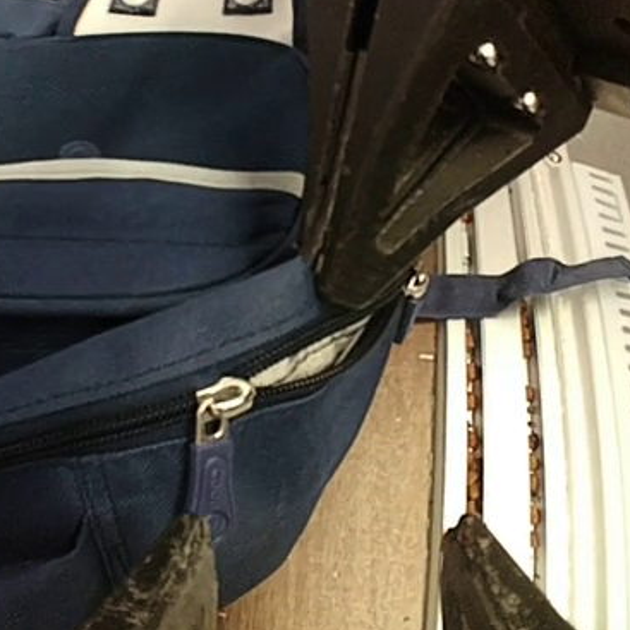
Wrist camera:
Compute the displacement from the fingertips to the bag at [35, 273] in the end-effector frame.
0.083 m left, 0.018 m up and 0.069 m forward from the fingertips.
